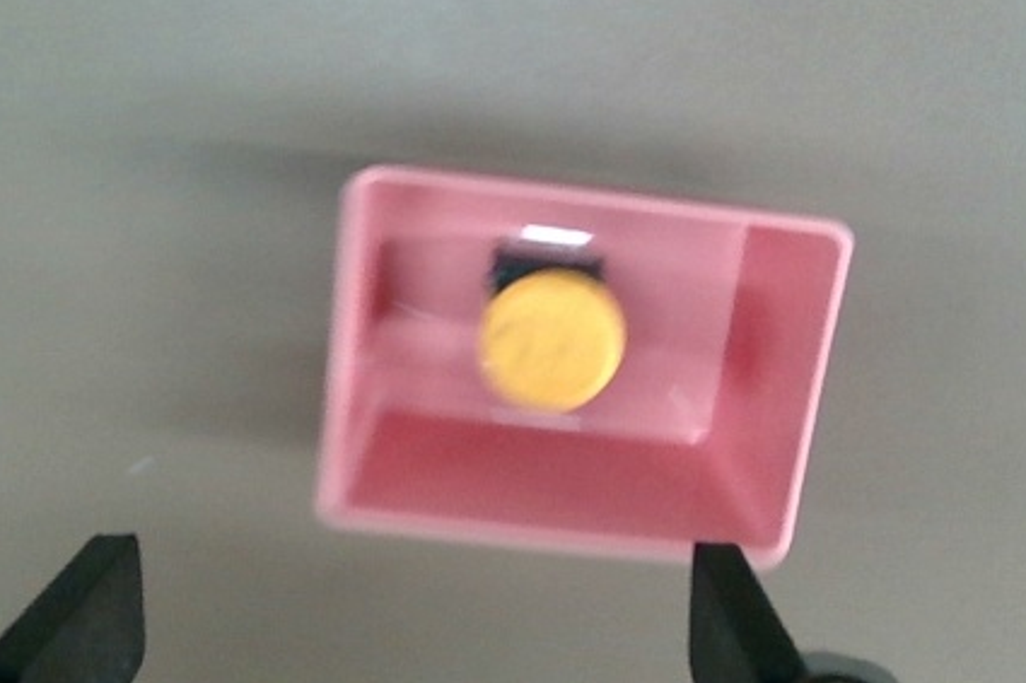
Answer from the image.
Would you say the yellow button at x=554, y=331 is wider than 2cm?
yep
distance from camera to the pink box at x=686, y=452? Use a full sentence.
The camera is separated from the pink box at x=686, y=452 by 13.7in.
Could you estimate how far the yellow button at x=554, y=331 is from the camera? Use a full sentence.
The yellow button at x=554, y=331 has a depth from the camera of 10.1in.
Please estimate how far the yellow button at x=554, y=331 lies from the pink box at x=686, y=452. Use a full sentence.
Between the yellow button at x=554, y=331 and the pink box at x=686, y=452, the distance is 4.7in.
